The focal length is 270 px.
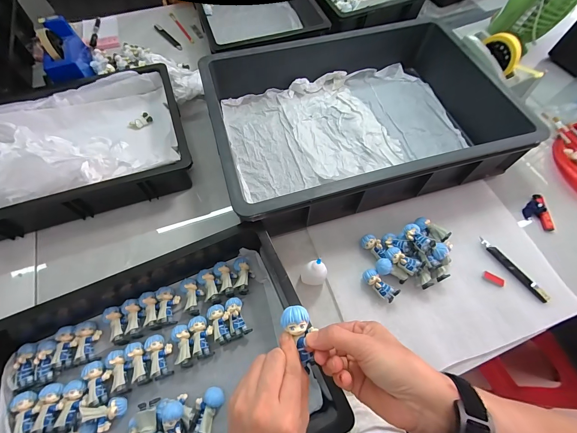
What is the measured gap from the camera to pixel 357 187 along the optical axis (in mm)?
463

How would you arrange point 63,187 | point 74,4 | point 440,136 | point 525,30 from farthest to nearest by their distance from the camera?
point 74,4
point 525,30
point 440,136
point 63,187

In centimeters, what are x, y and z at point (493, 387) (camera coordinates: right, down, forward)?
(70.8, 59.1, 95.6)

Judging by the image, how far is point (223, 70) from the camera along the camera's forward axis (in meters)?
0.605

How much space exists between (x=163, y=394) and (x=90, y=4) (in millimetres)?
2090

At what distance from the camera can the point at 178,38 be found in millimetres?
799

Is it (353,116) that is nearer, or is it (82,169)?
(82,169)

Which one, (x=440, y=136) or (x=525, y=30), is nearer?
(x=440, y=136)

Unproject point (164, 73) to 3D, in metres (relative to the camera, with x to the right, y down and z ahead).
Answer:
(-0.278, -0.320, 0.608)

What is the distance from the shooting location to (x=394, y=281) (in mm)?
496

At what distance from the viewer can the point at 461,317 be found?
18.71 inches

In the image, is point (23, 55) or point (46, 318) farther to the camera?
point (23, 55)

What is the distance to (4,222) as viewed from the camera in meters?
0.475

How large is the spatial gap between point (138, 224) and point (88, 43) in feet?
1.990

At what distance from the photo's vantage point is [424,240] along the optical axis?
1.522 feet

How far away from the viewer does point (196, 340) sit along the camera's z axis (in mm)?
419

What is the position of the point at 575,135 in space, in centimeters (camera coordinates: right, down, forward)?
(65.4, -18.5, 64.3)

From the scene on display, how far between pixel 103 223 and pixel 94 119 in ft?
0.900

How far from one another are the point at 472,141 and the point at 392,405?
0.626 meters

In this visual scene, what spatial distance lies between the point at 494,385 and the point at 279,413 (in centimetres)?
111.2

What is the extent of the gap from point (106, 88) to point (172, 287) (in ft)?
1.570

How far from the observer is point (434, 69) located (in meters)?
0.701

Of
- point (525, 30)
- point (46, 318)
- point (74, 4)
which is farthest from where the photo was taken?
point (74, 4)
